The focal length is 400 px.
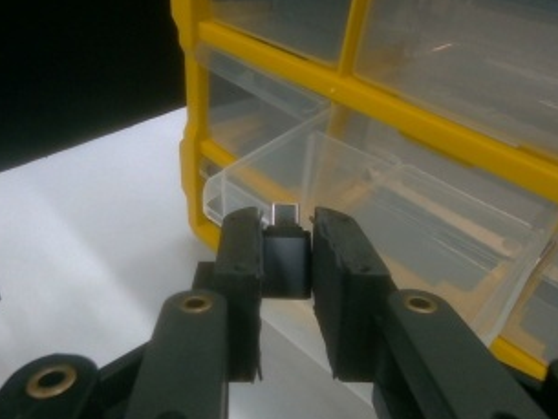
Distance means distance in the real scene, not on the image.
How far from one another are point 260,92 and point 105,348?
23.2 cm

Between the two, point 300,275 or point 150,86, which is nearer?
point 300,275

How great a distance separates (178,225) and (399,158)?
0.27 metres

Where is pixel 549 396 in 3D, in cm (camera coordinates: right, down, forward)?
(4.0, 2.7, 6.1)

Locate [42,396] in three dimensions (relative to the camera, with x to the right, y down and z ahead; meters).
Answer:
(-0.033, 0.026, 0.052)

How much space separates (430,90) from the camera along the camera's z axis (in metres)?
0.20

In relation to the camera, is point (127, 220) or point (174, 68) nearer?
point (127, 220)

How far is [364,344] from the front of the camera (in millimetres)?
78

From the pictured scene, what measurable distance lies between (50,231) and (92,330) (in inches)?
5.34

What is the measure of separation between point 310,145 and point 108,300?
23.7cm

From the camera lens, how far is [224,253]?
82 millimetres

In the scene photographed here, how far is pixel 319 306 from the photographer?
9.0cm

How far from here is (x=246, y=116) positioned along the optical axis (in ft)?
0.98

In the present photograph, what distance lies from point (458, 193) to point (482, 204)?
0.037ft

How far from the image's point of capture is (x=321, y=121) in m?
0.22

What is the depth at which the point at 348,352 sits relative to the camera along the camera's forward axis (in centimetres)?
7.9

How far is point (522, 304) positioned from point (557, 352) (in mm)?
28

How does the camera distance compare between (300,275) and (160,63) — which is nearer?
(300,275)

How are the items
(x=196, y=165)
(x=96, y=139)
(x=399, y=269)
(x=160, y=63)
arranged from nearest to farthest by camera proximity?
(x=399, y=269) → (x=196, y=165) → (x=96, y=139) → (x=160, y=63)

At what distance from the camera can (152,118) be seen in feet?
1.97

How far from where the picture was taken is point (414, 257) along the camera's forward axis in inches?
8.53

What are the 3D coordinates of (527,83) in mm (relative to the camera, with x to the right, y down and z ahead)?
(102, -52, 171)

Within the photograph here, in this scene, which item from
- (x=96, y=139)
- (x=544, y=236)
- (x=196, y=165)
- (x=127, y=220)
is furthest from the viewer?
(x=96, y=139)
